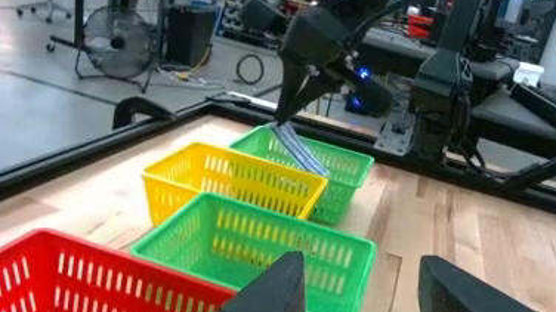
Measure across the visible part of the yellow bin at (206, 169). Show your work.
Real size ≈ 19.0 cm
Edge pixels: (146, 186), (323, 177)
Size in the image = √((323 - 146)² + (186 - 177)²) = 177 px
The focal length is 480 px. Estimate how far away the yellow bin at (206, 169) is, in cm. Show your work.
Distance = focal length × real size / size in the image = 480 × 19.0 / 177 = 51.5 cm
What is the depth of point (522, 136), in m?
1.145
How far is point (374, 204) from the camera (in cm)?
71.5
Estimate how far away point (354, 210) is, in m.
0.686
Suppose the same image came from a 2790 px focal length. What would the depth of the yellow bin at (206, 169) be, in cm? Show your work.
Distance = focal length × real size / size in the image = 2790 × 19.0 / 177 = 299.5 cm
